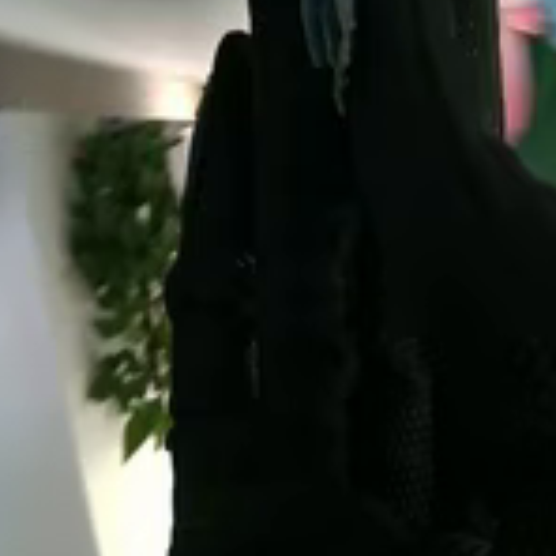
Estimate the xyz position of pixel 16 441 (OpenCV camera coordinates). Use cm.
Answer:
(-128.0, 45.5, 226.5)

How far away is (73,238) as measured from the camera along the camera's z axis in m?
2.353

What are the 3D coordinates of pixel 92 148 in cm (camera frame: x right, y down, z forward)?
(-99.9, -39.7, 243.9)

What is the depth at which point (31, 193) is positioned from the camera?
7.112ft

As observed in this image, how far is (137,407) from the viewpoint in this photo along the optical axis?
8.616 feet

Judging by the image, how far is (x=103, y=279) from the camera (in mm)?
2482

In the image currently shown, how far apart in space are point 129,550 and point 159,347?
682mm

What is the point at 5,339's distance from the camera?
7.292ft

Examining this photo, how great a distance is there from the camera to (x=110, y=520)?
243.4 cm

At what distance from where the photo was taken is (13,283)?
2191 mm

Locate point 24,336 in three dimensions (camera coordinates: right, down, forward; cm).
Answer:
(-121.5, 15.8, 221.0)

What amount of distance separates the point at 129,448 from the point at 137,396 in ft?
0.574

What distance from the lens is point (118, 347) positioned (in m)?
2.541

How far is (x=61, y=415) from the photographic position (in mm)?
2223
